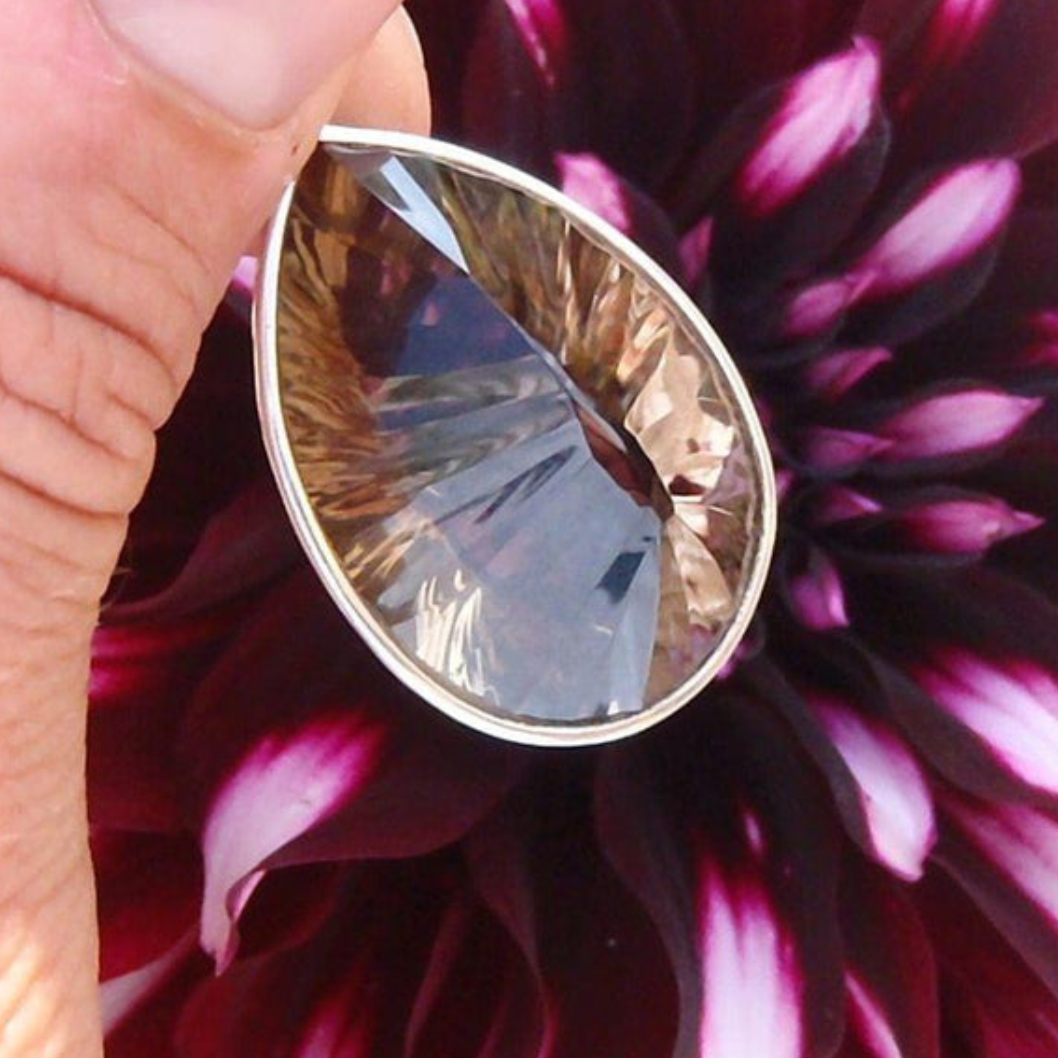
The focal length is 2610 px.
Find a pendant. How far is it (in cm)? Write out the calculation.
Location: (508, 443)
Edge pixels: (325, 133), (668, 711)
Span in the image = √((668 − 325)² + (711 − 133)²) = 672 px
True span ≈ 3.1 cm
Depth = focal length × true span / span in the image = 2610 × 3.1 / 672 = 12.0 cm
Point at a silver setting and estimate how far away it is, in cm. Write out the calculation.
Location: (327, 549)
Edge pixels: (321, 137), (654, 723)
Span in the image = √((654 − 321)² + (723 − 137)²) = 674 px
True span ≈ 3.1 cm
Depth = focal length × true span / span in the image = 2610 × 3.1 / 674 = 12.0 cm
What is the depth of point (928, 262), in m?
0.123
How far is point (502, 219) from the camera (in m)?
0.119
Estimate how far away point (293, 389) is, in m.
0.118
